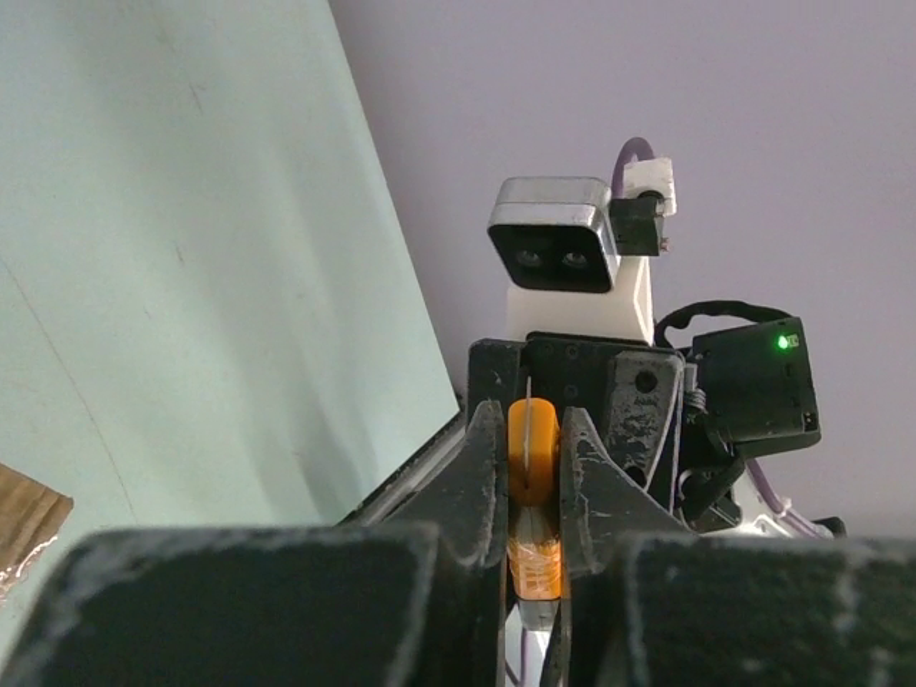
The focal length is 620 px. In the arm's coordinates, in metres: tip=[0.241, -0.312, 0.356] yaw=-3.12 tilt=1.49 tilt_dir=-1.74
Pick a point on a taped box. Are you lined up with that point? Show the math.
Taped box: pixel (2, 514)
Spot straight below the gripper: (78, 493)
Offset right in the picture ≈ -0.020 m
Offset up in the picture ≈ -0.012 m
Picture right, in the arm's axes = (cos(yaw), sin(yaw)) = (cos(-3.12), sin(-3.12)) = (-1.000, -0.022)
Picture up, in the arm's axes = (-sin(yaw), cos(yaw)) = (0.022, -1.000)
Move = offset right * picture right + offset up * picture up = -0.020 * (-1.000, -0.022) + (-0.012) * (0.022, -1.000) = (0.020, 0.012) m
New position = tip + move = (0.241, -0.312) + (0.020, 0.012) = (0.261, -0.300) m
Length of the move = sqrt(0.020^2 + 0.012^2) = 0.023 m
Lined up (within 0.02 m)? 0.023 >= 0.02, so no
